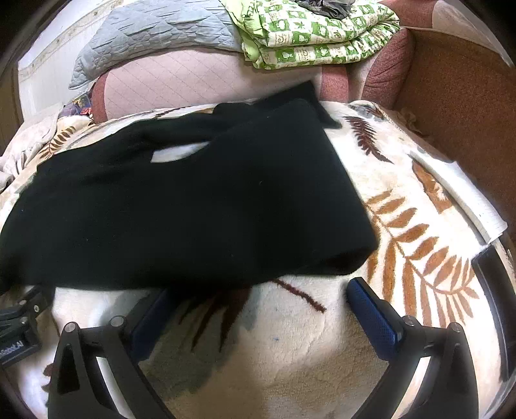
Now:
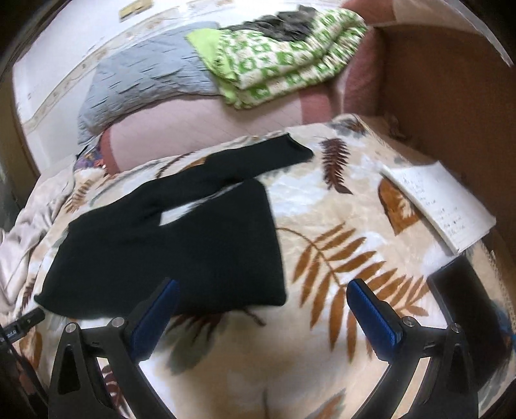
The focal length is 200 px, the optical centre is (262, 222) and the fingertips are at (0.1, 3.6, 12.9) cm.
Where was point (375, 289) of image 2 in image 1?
[438, 265]
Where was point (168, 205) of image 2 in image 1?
[164, 144]
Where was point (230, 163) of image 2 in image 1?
[245, 113]
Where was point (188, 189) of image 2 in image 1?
[191, 131]
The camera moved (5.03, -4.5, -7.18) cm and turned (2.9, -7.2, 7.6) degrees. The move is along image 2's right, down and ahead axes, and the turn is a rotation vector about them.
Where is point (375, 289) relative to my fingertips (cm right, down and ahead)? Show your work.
Match in image 1: (438, 265)
Lens distortion: too large to triangulate
Depth: about 16.5 cm
Right of the camera: about 11.1 cm
Down from the camera: about 6.6 cm
From the fingertips = (right, down, depth) - fingertips = (11.1, 6.6, 16.5) - (0.1, 3.6, 12.9) = (11.0, 3.0, 3.6) cm
Between the fingers? no
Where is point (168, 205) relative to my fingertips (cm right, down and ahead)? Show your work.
Match in image 1: (164, 144)
Lens distortion: too large to triangulate
Depth: about 30.0 cm
Right of the camera: about -15.4 cm
Down from the camera: about -2.7 cm
From the fingertips = (right, down, depth) - fingertips = (-15.4, -2.7, 30.0) - (0.1, 3.6, 12.9) = (-15.5, -6.3, 17.1) cm
Between the fingers? no
